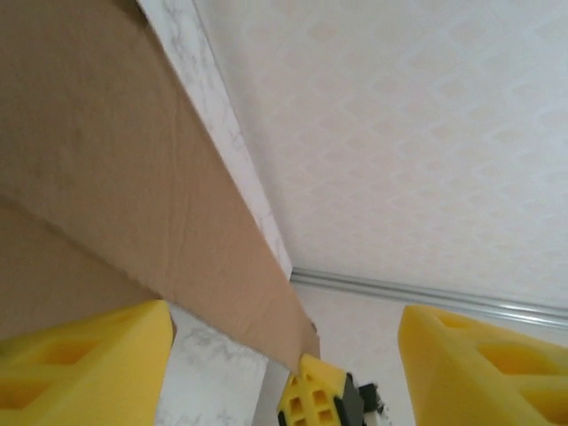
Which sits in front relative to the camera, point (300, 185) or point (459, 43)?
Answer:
Point (459, 43).
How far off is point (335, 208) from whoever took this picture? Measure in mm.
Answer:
631 mm.
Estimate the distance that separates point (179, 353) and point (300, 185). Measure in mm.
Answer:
329 mm.
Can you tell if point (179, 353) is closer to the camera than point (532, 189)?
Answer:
Yes.
